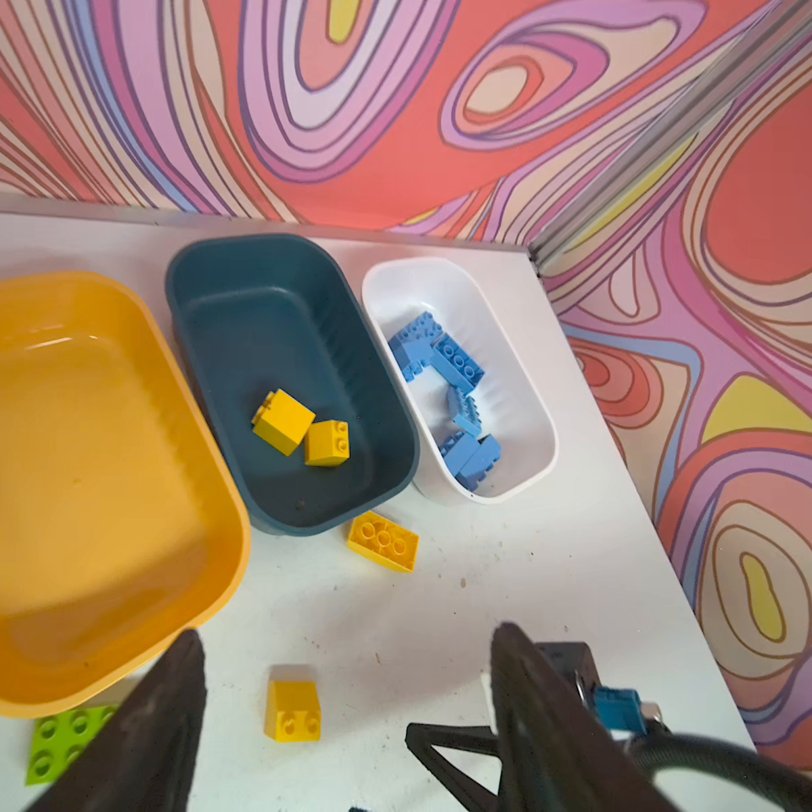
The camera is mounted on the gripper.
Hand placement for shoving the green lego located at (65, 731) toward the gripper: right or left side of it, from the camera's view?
left

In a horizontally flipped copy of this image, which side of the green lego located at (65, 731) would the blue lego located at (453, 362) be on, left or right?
left

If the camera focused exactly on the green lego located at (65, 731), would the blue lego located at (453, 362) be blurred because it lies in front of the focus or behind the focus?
behind the focus

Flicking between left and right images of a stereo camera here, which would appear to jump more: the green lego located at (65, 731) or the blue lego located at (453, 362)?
the green lego

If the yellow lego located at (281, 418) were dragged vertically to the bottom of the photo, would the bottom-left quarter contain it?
yes

